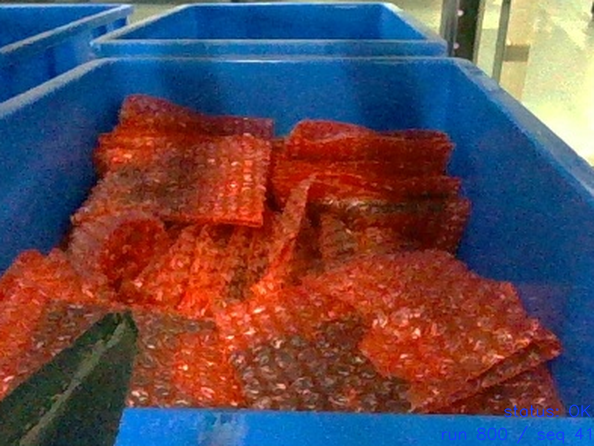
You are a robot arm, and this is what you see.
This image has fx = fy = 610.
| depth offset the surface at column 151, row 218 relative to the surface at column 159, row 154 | -11.5 centimeters |
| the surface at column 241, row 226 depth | 42.3 centimeters |
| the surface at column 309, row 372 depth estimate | 27.1 centimeters |
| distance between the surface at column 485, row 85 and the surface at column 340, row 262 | 18.3 centimeters |
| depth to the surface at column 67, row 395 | 7.9 centimeters |
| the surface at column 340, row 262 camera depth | 40.1 centimeters |
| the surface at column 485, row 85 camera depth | 45.5 centimeters |
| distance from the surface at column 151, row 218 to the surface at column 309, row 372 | 16.2 centimeters |
